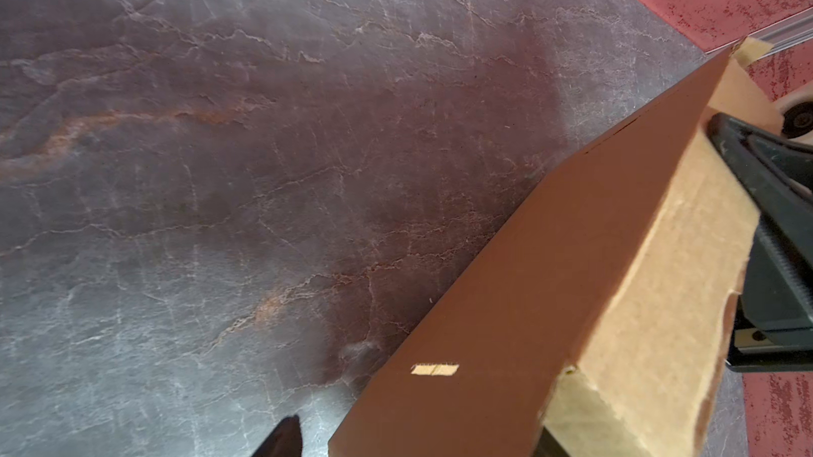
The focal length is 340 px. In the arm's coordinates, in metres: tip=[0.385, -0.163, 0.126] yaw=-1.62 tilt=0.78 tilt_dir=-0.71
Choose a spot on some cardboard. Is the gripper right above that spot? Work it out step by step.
Cardboard: pixel (577, 332)
Going straight down, the gripper lands at: (405, 435)
Gap right in the image: about 0.032 m
Gap up in the image: about 0.028 m
Image right, in the arm's axes = (cos(yaw), sin(yaw)) = (cos(-1.62), sin(-1.62)) = (-0.049, -0.999)
Image up, in the arm's axes = (-sin(yaw), cos(yaw)) = (0.999, -0.049)
Move = gap right * image right + gap up * image up = 0.032 * (-0.049, -0.999) + 0.028 * (0.999, -0.049) = (0.026, -0.033) m
Target = tip + move = (0.385, -0.163) + (0.026, -0.033) = (0.411, -0.196) m
Length of the move = sqrt(0.026^2 + (-0.033)^2) = 0.042 m
Lined up (within 0.02 m)? 0.042 >= 0.02, so no
